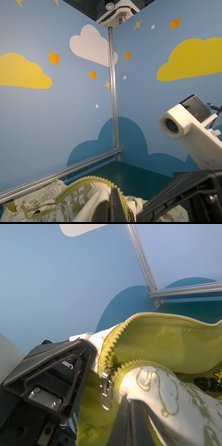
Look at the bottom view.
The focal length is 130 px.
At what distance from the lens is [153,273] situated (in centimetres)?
76.6

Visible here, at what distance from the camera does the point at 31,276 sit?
1.784 ft

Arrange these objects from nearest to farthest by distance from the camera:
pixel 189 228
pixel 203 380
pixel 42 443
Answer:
pixel 42 443
pixel 203 380
pixel 189 228

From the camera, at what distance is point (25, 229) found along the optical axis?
1.674ft

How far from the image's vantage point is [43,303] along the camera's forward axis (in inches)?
22.68

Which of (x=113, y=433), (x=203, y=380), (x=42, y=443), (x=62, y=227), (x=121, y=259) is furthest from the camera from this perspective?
(x=121, y=259)

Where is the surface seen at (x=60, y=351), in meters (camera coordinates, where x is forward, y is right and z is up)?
(0.113, -0.040, -0.012)

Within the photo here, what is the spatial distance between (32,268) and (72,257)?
0.164 metres

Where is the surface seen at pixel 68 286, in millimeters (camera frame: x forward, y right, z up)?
(606, -186, 206)

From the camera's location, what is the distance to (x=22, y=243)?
20.29 inches

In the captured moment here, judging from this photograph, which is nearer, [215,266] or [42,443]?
[42,443]

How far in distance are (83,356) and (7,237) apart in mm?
615

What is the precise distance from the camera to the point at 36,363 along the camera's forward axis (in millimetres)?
117

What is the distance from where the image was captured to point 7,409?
0.116 metres

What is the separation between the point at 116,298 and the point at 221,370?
55.3cm

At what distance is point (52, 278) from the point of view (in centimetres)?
57.5

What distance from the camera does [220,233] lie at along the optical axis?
41.1 cm

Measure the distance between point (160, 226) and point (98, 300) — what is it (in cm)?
44.5

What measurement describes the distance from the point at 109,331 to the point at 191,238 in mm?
638

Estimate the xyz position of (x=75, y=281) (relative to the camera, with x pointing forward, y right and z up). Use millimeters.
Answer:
(618, -158, 232)

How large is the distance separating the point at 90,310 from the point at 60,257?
0.246 m

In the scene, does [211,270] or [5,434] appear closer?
[5,434]

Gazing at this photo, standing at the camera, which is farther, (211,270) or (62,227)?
(62,227)
